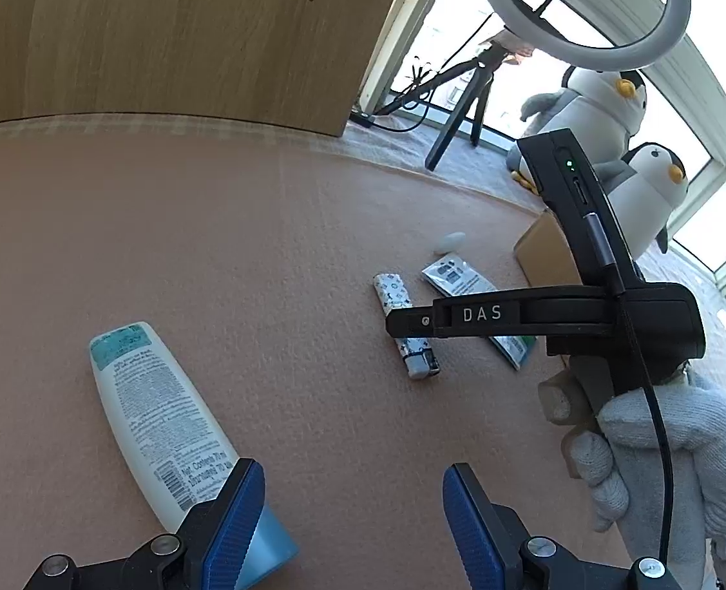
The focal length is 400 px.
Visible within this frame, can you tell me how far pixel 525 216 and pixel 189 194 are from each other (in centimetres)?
40.5

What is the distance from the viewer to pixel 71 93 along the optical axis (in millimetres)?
302

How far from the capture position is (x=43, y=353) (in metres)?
0.17

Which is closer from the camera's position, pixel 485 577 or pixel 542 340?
pixel 485 577

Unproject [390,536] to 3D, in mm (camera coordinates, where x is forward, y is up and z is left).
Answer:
(176, -123, -15)

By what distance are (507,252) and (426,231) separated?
0.10m

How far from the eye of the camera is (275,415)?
19.9cm

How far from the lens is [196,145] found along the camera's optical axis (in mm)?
337

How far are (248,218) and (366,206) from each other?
11.2 cm

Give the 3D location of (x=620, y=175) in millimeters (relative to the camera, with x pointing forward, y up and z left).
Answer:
(462, 186, -360)

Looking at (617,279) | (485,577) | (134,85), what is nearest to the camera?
(485,577)

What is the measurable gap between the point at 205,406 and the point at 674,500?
0.23 metres

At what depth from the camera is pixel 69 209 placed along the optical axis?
237 mm

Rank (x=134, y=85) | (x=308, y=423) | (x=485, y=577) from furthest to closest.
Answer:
(x=134, y=85) > (x=308, y=423) > (x=485, y=577)

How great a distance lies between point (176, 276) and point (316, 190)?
0.16 m

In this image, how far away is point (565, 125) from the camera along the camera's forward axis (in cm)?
50.9

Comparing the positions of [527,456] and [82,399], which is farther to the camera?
[527,456]

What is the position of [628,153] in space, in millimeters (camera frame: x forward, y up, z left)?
(466, 227, -386)

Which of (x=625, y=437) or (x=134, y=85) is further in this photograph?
(x=134, y=85)

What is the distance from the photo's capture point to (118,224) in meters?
0.24

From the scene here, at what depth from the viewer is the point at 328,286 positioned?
274 millimetres

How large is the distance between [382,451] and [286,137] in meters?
0.34

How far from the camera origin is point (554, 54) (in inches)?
14.82
